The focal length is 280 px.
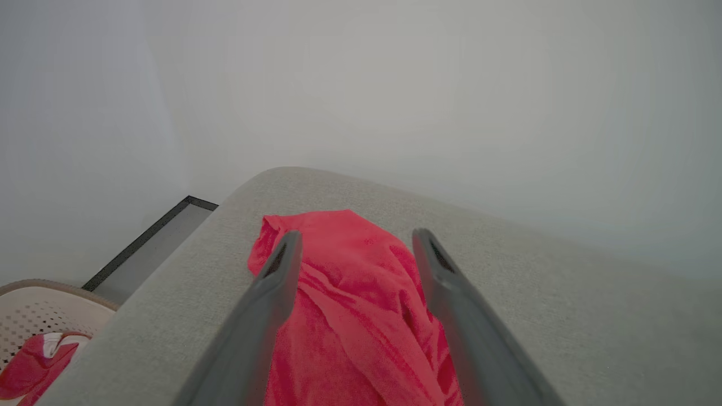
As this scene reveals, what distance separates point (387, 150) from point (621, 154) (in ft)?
1.203

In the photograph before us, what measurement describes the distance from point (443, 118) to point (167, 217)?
2.302ft

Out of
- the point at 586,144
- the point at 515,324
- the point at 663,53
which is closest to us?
the point at 515,324

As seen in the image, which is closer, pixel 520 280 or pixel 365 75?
pixel 520 280

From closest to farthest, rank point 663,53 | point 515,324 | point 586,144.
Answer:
1. point 515,324
2. point 663,53
3. point 586,144

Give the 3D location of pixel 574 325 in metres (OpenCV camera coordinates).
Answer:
(0.211, 0.127, 0.264)

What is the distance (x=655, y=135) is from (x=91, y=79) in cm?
87.2

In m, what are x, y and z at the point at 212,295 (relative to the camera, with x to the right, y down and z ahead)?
(-0.133, 0.090, 0.249)

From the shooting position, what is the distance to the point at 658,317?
0.284 m

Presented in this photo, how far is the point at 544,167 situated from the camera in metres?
0.454

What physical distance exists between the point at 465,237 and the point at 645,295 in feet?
0.709

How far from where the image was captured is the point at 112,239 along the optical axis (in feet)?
1.904

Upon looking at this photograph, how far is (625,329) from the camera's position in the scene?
0.267 metres

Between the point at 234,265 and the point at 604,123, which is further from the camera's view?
the point at 604,123

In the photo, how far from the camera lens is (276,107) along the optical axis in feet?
1.780

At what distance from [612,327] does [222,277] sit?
0.388 meters

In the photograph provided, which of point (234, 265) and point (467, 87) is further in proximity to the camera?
point (467, 87)

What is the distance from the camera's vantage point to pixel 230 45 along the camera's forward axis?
496 mm

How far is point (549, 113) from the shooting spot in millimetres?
406

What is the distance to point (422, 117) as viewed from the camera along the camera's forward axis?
464 millimetres

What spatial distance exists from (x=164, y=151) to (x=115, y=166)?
0.106m

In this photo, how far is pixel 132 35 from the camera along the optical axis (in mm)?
473

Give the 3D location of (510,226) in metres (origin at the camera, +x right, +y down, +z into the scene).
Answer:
(0.204, 0.042, 0.373)
